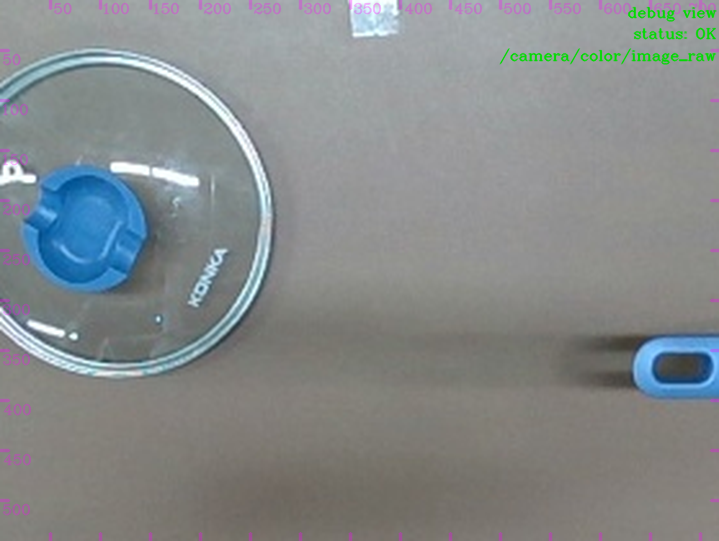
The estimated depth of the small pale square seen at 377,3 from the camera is 52.7 cm.
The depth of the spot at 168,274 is 54.4 cm.
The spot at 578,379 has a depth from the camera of 55.3 cm.
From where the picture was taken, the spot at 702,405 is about 55.4 cm away.
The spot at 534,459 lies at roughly 56.0 cm from the camera.
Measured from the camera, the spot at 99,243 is 49.8 cm away.
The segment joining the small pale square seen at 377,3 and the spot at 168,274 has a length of 17.8 cm.
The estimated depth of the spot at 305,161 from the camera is 53.9 cm.
